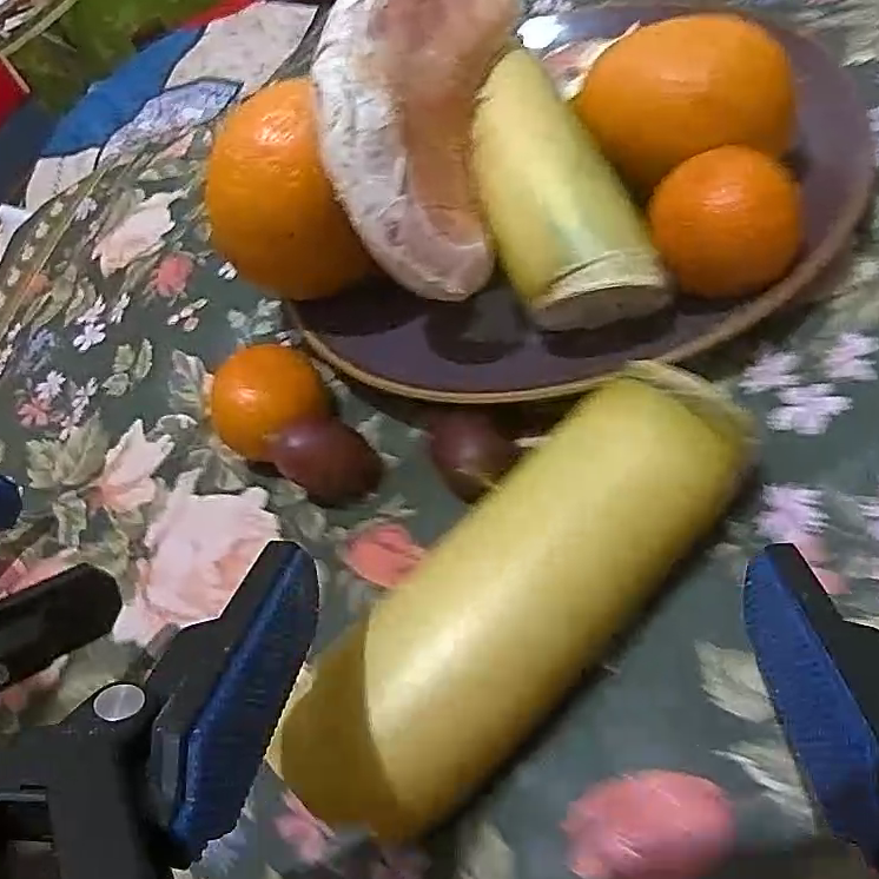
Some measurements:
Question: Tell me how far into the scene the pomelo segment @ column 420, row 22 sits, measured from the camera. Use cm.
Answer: 16.9 cm

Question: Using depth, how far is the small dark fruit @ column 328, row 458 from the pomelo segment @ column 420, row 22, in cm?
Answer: 11.3 cm

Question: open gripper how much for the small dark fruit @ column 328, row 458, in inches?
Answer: 1.0 in

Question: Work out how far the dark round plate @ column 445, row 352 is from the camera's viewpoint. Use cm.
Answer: 19.8 cm

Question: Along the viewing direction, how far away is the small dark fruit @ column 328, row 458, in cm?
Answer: 17.7 cm

